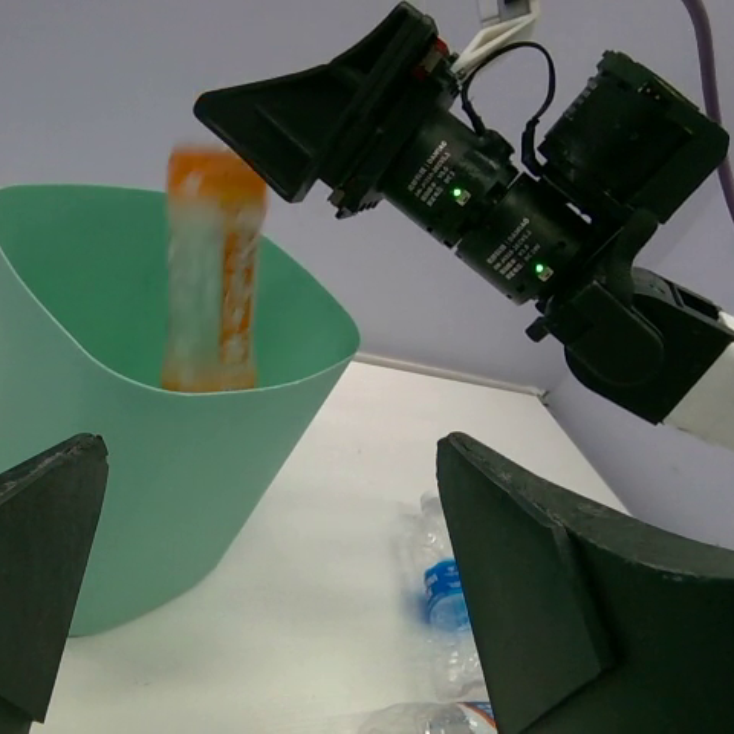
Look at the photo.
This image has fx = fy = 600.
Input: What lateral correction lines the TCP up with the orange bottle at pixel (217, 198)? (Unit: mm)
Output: left 35
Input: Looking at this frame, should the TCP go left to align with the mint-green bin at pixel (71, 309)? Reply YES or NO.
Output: YES
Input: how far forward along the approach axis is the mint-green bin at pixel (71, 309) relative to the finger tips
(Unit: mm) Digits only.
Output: 237
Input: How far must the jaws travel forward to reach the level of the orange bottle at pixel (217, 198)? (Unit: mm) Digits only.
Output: 196
